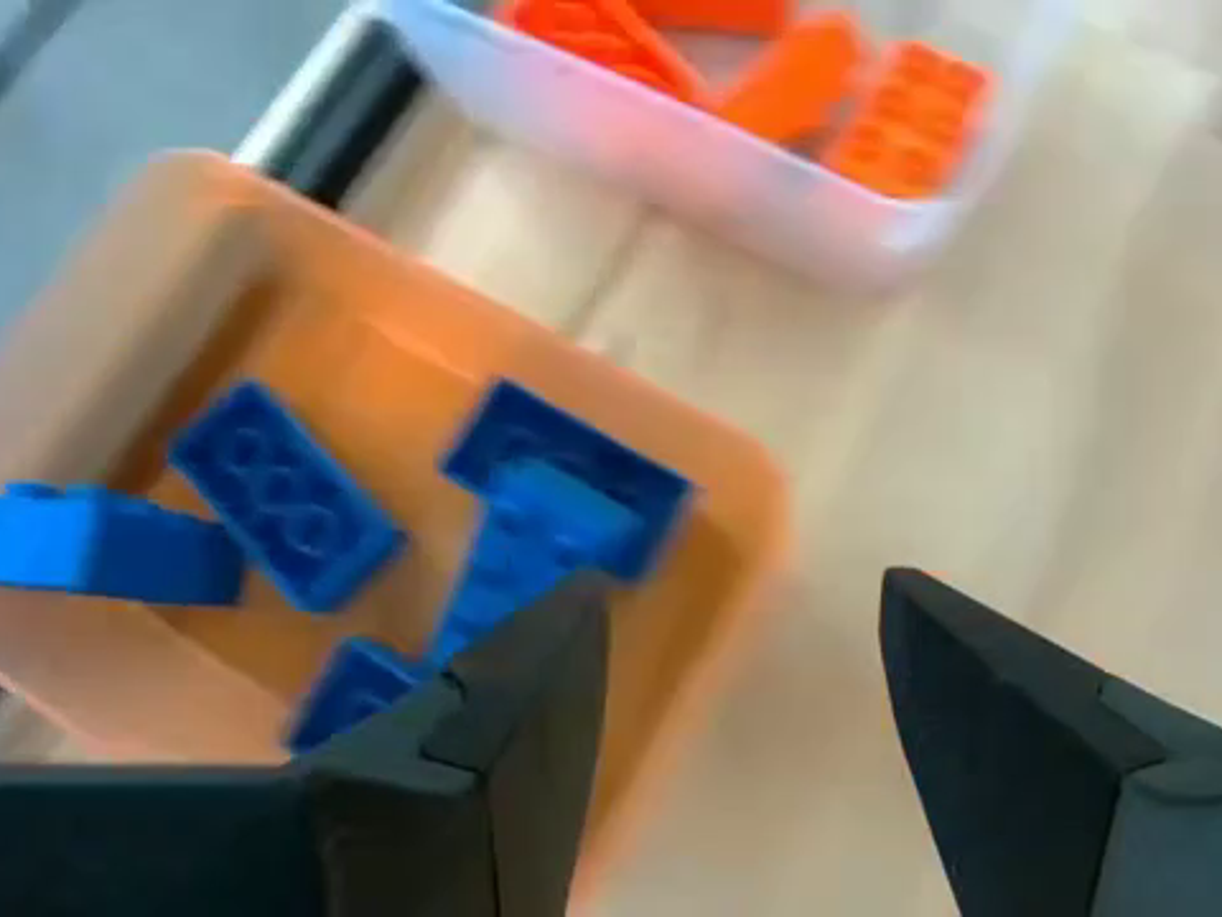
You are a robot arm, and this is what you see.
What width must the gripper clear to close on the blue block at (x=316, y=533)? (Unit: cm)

3.2

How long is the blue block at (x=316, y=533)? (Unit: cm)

6.5

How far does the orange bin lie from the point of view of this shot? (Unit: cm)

24.4

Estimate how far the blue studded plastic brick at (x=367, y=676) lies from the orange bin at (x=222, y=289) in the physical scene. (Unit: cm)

12.5

